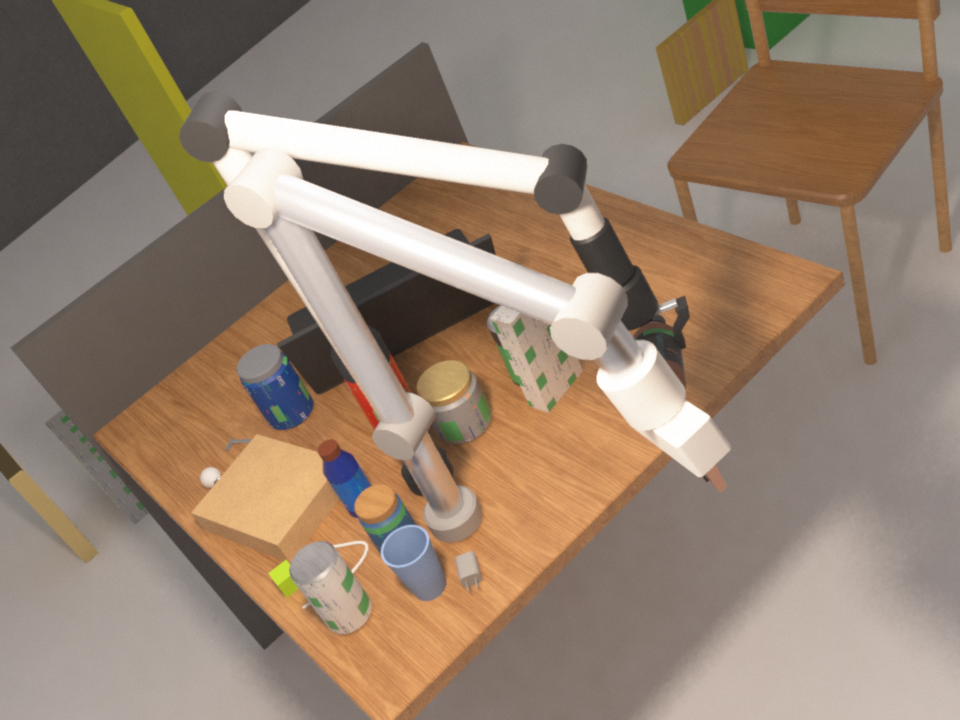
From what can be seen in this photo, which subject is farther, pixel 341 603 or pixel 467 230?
pixel 467 230

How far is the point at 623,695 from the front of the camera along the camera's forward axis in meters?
2.070

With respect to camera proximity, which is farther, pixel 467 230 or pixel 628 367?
pixel 467 230

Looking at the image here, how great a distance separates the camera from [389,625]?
1.472m

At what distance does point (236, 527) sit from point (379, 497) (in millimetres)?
268

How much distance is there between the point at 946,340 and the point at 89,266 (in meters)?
2.794

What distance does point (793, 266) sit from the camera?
170.1 centimetres

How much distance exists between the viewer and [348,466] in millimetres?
1573

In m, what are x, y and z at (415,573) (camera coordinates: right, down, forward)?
(-0.081, 0.269, 1.429)

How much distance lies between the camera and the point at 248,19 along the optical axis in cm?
476.6

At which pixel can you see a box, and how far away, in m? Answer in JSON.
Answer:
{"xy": [535, 358], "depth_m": 1.597}

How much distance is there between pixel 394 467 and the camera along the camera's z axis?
1680 millimetres

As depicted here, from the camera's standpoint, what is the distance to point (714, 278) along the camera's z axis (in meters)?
1.741

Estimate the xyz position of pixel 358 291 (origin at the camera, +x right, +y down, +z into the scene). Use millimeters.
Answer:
(-215, -121, 2013)

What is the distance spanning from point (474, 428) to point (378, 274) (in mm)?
490

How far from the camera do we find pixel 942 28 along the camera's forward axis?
3.229 m

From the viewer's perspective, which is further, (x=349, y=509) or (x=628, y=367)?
(x=349, y=509)

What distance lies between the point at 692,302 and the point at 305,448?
0.625 metres
